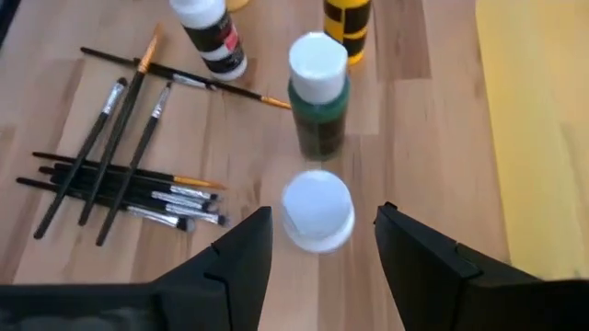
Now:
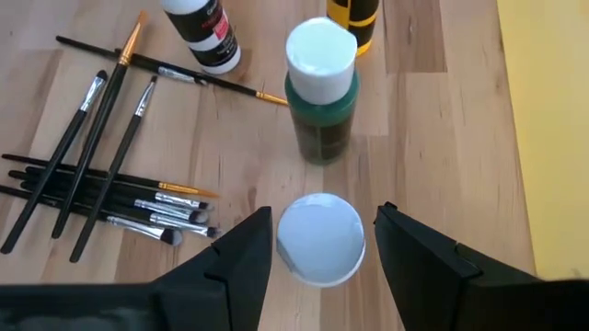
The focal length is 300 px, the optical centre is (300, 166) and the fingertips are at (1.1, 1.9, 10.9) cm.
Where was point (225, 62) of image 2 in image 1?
[233, 69]
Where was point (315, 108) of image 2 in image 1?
[313, 107]
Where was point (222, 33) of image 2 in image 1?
[231, 44]
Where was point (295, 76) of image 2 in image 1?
[296, 80]
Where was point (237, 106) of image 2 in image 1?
[244, 108]
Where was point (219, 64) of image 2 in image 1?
[228, 72]
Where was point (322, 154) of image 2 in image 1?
[320, 149]
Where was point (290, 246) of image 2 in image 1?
[294, 218]
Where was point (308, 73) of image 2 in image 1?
[307, 76]
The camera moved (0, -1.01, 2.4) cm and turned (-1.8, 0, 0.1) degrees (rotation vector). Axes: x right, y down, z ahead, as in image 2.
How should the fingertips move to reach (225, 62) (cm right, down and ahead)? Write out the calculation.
Same point in image 1: (233, 69)
Lens distortion: small
Corrected for the turn = (233, 69) rotated by (1.8, 0, -0.1) degrees = (232, 59)
Shift in x = 232 - 225 = 7 px, too small to triangulate
Depth ≈ 21.6 cm
Right of the camera ≈ -5.5 cm
Down from the camera ≈ -7.6 cm
From the fingertips = (right, down, depth) - fingertips = (-5.5, -7.6, 21.6) - (1.1, 1.9, 10.9) = (-6.6, -9.5, 10.7) cm
Between the fingers? no
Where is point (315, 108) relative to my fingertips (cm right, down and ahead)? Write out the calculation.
Same point in image 1: (313, 107)
Lens distortion: small
Corrected for the turn = (313, 107) rotated by (1.8, 0, -0.1) degrees = (313, 97)
Shift in y = 97 - 108 = -11 px
Pixels from centre = 97 - 166 = -69 px
Depth = (focal length × move down - pixels from centre × move ahead) / shift = (300 × (-1.01) - (-69) × 2.4) / (-11) = (-303 - (-165.6)) / (-11) = -137.4 / (-11) = 12.5 cm
Right of the camera = (x - centre x) × depth / focal length = (315 - 300) × 12.5 / 300 = 0.6 cm
Down from the camera = (y - centre y) × depth / focal length = (108 - 166) × 12.5 / 300 = -2.4 cm
From the fingertips = (right, down, depth) - fingertips = (0.6, -2.4, 12.5) - (1.1, 1.9, 10.9) = (-0.5, -4.3, 1.6) cm
Between the fingers? no
